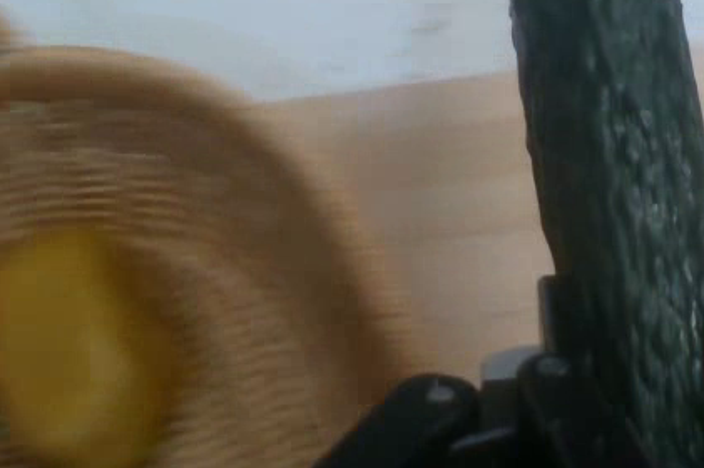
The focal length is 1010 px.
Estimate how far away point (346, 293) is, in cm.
32.9
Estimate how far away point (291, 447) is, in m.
0.345
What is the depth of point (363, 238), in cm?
31.8
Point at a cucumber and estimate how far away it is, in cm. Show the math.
Location: (619, 151)
Edge pixels: (527, 140), (699, 113)
Size in the image = √((699 − 527)² + (140 − 113)²) = 174 px
Physical size ≈ 3.0 cm
Distance = focal length × physical size ÷ size in the image = 1010 × 3.0 ÷ 174 = 17.4 cm
